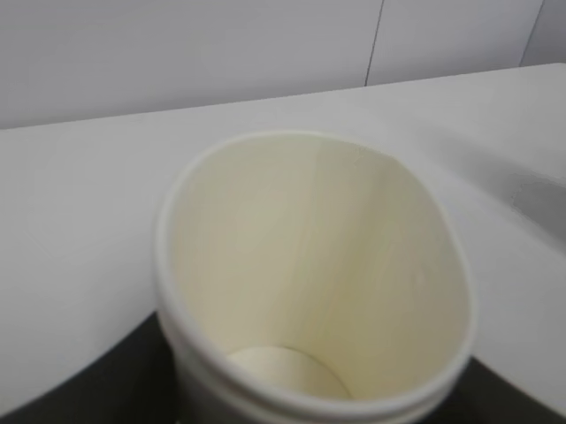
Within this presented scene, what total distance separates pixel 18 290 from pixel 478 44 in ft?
1.752

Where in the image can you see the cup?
(310, 275)

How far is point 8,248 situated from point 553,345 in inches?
8.81

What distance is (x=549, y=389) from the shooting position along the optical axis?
15.3cm

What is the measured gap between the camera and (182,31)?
0.323 metres

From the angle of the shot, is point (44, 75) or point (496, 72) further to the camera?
point (496, 72)

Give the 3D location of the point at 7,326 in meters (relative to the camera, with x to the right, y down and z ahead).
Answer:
(-0.095, 0.044, 0.151)

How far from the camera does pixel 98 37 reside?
29.3 cm

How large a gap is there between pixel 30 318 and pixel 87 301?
0.019m

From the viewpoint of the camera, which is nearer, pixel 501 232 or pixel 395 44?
pixel 501 232

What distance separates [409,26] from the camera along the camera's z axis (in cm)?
44.7

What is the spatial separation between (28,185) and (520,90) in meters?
0.469

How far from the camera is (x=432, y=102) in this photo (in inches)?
16.32

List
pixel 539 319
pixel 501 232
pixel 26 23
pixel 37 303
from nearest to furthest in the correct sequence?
pixel 37 303 → pixel 539 319 → pixel 501 232 → pixel 26 23

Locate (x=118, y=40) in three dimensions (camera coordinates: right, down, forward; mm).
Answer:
(-113, -108, 301)

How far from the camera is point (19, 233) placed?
19.4cm

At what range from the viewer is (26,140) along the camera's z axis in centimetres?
26.9

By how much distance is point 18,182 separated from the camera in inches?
8.99
